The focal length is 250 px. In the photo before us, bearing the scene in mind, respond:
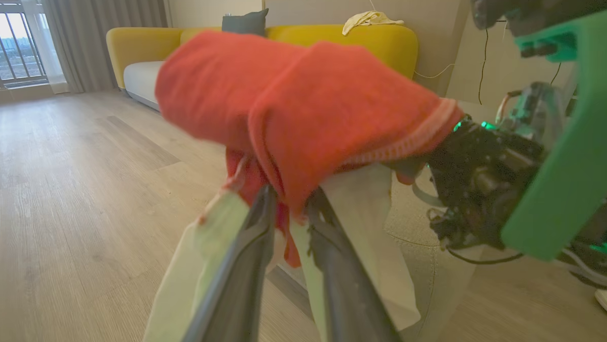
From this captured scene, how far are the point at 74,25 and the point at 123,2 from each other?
592 mm

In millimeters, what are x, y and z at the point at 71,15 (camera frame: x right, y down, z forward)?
(-2393, -1600, 2338)

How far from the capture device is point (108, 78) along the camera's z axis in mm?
2754

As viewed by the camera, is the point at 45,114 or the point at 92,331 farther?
the point at 45,114

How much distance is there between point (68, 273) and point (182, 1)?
10.222ft

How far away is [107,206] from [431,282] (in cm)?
110.9

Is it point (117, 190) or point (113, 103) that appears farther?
point (113, 103)

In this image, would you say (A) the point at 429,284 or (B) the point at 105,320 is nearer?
(A) the point at 429,284

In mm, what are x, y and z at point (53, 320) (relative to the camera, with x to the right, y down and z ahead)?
(-598, 359, 559)

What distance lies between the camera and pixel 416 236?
0.38m

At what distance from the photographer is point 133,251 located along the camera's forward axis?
757mm

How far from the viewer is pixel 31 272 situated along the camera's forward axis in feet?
2.18

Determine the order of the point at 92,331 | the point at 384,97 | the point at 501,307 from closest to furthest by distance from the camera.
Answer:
the point at 384,97
the point at 92,331
the point at 501,307

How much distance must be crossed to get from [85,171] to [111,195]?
334mm

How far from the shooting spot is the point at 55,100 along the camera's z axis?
2319mm

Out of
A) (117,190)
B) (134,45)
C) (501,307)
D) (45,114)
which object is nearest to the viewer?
(501,307)

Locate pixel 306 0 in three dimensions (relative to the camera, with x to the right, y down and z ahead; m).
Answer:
(0.020, -1.220, 1.729)

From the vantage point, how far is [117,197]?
3.267ft

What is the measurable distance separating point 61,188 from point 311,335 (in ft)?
3.95

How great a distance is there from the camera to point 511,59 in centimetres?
131.6

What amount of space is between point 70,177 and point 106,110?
1.20 m

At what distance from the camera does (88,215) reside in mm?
891

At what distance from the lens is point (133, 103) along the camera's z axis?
88.14 inches
